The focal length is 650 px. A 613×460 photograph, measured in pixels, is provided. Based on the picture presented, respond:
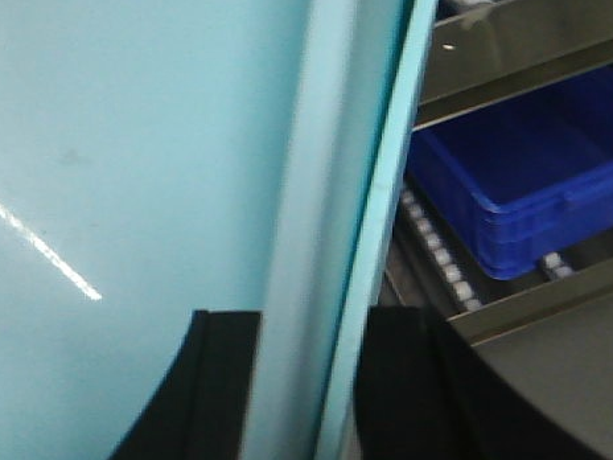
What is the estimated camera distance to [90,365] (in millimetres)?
189

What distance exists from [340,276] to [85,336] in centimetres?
11.2

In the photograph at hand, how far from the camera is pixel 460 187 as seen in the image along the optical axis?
0.890m

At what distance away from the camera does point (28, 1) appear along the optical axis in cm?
17.1

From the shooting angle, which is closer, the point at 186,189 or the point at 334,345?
the point at 334,345

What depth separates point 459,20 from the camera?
0.492m

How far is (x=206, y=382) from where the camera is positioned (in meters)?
0.091

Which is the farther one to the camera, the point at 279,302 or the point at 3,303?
the point at 3,303

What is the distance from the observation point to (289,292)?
8.9 centimetres

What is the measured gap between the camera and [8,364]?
19.3 cm

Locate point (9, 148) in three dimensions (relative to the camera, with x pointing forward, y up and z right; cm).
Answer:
(18.1, 2.3, -8.2)

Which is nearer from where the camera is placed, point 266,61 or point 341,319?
point 341,319

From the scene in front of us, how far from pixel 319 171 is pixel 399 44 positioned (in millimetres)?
33

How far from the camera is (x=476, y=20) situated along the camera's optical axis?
0.494 m

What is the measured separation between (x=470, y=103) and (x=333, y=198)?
0.493 meters

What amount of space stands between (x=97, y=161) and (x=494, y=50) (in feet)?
1.363

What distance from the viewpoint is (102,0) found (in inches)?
6.61

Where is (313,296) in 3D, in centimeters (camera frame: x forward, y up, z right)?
(9.2, -0.9, 0.1)

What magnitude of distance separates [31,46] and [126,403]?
103 mm

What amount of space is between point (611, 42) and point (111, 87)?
1.625ft

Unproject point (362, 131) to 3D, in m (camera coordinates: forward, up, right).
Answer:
(0.099, 0.015, 0.009)
